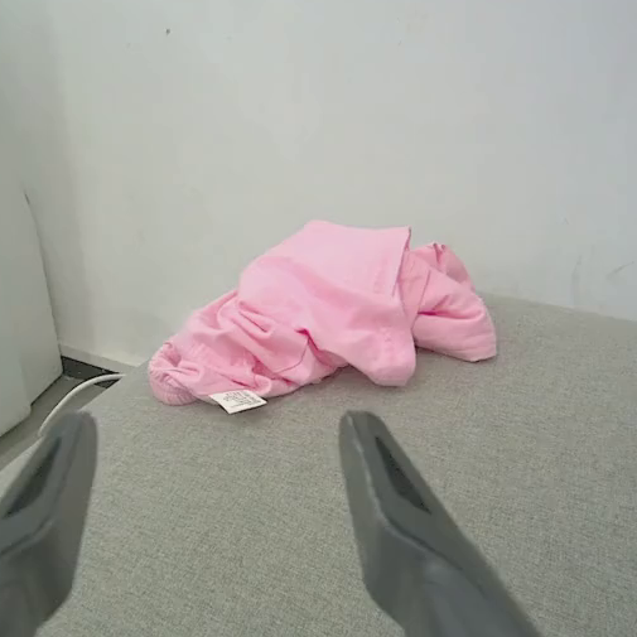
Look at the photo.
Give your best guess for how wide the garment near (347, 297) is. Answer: Maybe 19.6 cm.
